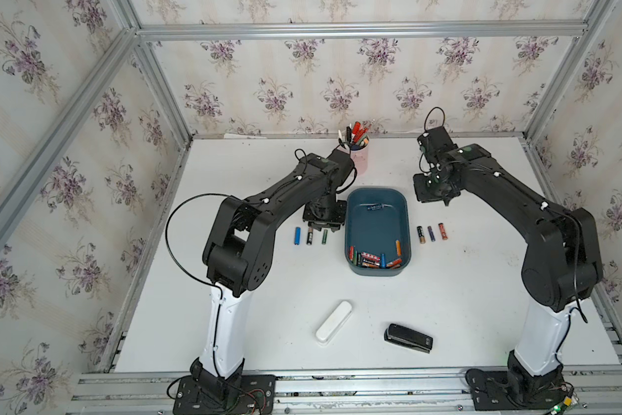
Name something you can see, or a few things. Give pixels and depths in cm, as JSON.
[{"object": "white rectangular case", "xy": [326, 331], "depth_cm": 79.6}, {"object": "pens in cup", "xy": [355, 138], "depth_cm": 108.6}, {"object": "black stapler", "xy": [395, 333], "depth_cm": 79.1}]
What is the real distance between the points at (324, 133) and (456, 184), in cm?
67.0
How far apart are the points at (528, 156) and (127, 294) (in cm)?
125.3
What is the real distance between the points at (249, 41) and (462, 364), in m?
0.969
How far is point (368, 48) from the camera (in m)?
1.045
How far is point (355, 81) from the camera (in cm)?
112.6
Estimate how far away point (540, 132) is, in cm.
123.3
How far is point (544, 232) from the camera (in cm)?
49.6
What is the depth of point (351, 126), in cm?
108.0
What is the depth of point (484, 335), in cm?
84.1
